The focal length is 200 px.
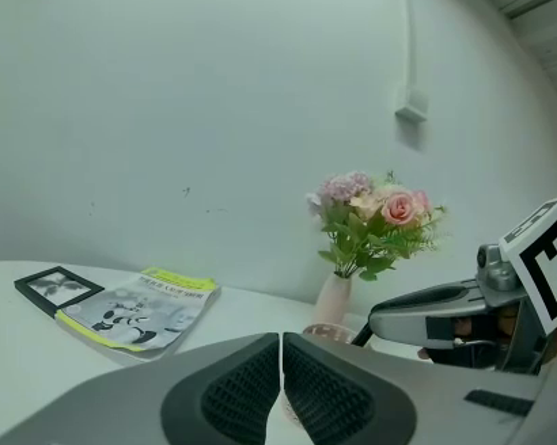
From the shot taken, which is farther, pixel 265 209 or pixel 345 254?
pixel 265 209

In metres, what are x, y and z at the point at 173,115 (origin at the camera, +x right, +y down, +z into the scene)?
(-0.246, -0.253, 0.427)

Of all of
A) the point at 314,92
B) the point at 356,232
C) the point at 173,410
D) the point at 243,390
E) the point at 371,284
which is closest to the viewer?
the point at 173,410

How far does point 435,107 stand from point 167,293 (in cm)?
92.3

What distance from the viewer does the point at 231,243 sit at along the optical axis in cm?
48.5

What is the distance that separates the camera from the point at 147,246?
17.86 inches

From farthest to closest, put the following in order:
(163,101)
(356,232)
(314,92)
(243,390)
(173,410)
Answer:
(314,92), (163,101), (356,232), (243,390), (173,410)

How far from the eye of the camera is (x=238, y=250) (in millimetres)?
489

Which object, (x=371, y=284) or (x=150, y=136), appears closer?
(x=150, y=136)

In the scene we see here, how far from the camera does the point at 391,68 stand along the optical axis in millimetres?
496

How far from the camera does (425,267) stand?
58.9 cm

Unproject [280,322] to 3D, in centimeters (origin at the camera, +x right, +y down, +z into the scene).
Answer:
(0.4, 20.5, 39.2)

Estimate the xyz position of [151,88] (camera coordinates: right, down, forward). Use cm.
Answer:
(-30.6, -32.8, 40.8)

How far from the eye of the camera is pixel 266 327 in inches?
14.32

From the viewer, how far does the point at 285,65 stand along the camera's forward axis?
0.45 meters

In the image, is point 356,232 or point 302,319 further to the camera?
point 302,319

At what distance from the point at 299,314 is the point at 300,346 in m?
0.38

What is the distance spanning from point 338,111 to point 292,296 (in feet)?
1.64

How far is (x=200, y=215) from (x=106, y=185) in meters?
0.26

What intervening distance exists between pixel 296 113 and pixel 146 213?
0.44 metres

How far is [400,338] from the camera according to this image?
0.474 feet

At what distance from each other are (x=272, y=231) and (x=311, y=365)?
0.42 meters

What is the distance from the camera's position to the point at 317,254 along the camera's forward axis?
1.704 ft
